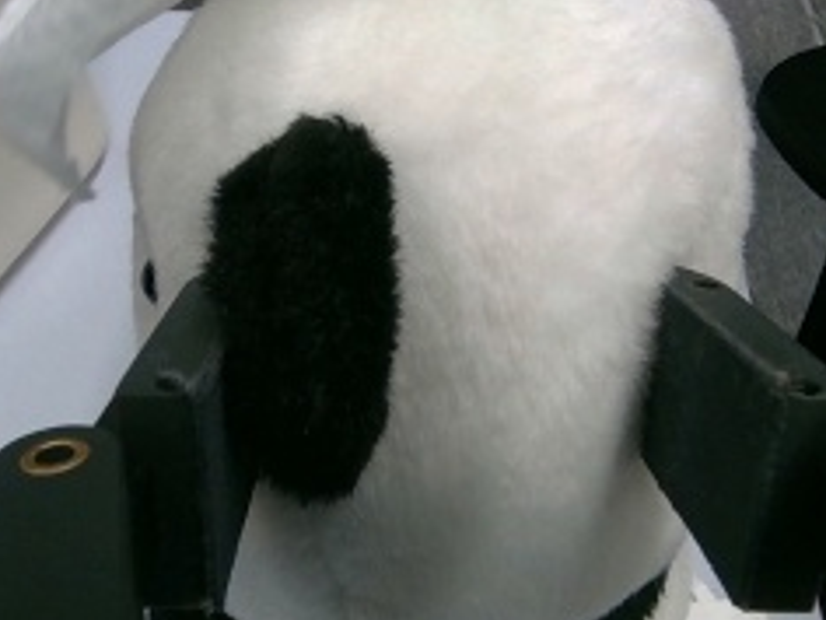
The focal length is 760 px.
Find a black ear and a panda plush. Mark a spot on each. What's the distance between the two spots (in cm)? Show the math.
Black ear: pixel (302, 257), depth ≈ 8.2 cm
Panda plush: pixel (439, 152), depth ≈ 8.5 cm
Offset in the image plane ≈ 1.9 cm
Depth offset = 8.5 − 8.2 = 0.3 cm
Straight-line distance = √(offset in the image plane² + depth offset²) = √(1.9² + 0.3²) = 1.9 cm
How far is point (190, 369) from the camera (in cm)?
7.6
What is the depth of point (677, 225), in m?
0.092
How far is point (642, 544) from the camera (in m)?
0.098
